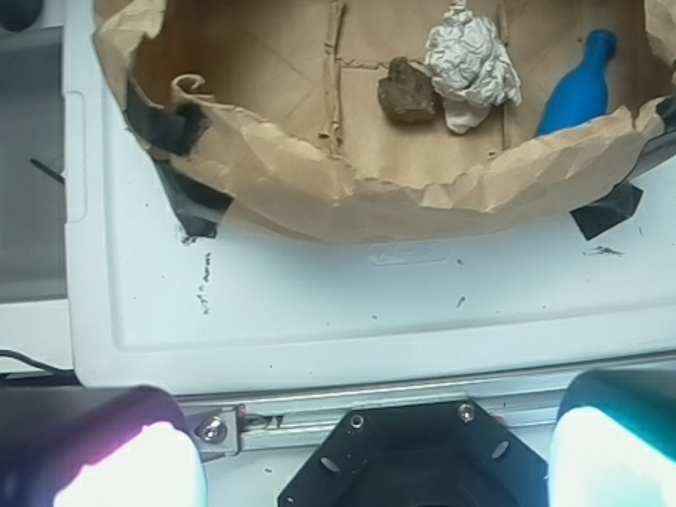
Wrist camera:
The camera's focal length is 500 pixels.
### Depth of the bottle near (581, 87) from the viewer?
10.4 inches from the camera.

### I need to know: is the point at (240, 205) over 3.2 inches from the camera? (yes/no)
Yes

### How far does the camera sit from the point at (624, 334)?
About 11.0 inches from the camera.

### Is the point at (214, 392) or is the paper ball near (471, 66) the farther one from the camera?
Probably the point at (214, 392).

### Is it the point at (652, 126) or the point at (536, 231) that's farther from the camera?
The more distant is the point at (536, 231).

